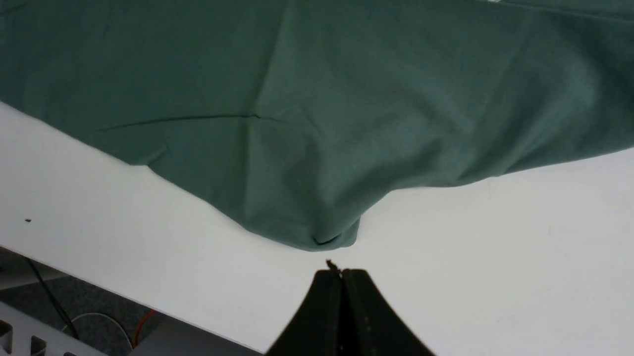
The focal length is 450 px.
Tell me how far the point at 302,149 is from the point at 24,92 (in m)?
0.256

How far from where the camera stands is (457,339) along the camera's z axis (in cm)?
26.6

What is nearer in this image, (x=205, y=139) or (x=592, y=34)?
(x=592, y=34)

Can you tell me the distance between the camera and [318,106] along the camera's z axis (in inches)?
11.61

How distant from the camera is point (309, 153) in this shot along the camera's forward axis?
0.971 ft

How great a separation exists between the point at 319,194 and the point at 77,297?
177.4 centimetres

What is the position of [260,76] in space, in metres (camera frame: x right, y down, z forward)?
(-0.045, -0.076, 0.309)

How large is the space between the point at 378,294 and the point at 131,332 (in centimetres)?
178.3

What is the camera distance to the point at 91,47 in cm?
35.5

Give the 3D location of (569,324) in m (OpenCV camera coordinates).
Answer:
(0.133, 0.076, 0.248)

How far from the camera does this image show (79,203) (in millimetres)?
358

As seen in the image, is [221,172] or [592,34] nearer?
[592,34]

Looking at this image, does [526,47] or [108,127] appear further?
[108,127]

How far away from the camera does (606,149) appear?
0.243 metres

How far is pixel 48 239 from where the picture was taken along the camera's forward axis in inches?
14.45

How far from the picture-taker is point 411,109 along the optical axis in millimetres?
276

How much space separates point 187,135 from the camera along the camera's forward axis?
0.326 m

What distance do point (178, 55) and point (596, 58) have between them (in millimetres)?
271

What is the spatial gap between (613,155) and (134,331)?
1.729m

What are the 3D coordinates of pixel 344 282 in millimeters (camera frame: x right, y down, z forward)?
(4, 23, 105)

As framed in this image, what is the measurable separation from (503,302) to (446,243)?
4.6 centimetres
